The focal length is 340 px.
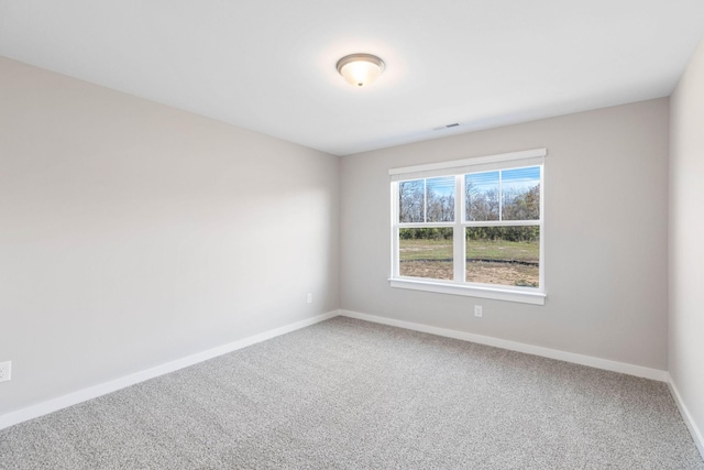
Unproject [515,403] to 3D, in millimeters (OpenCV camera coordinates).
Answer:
(1176, 1212, 2438)

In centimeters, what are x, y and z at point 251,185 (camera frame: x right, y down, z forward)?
(-110, -54, 370)

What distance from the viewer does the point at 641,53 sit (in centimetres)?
210

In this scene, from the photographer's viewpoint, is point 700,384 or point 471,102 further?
point 471,102

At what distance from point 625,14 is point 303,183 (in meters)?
3.33

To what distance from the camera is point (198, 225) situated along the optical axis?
3221 mm

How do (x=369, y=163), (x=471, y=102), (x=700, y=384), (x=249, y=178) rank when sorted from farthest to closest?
(x=369, y=163), (x=249, y=178), (x=471, y=102), (x=700, y=384)

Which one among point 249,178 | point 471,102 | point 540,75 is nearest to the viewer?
point 540,75

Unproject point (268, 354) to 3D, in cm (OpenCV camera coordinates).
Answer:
(-83, 119, 337)

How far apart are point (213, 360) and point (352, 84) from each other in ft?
9.04

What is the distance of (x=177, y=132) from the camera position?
120 inches

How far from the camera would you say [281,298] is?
4051 mm

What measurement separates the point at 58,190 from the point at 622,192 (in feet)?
14.5

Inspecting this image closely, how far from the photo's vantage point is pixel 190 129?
10.3 feet

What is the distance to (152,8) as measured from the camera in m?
1.70

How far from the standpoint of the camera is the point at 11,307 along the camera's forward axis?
219 centimetres

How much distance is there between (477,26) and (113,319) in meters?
3.23

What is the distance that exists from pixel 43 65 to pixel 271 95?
1487mm

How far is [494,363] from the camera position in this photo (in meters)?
3.14

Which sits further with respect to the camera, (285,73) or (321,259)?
(321,259)

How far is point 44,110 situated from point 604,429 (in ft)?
13.9

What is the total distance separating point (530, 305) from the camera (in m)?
3.41
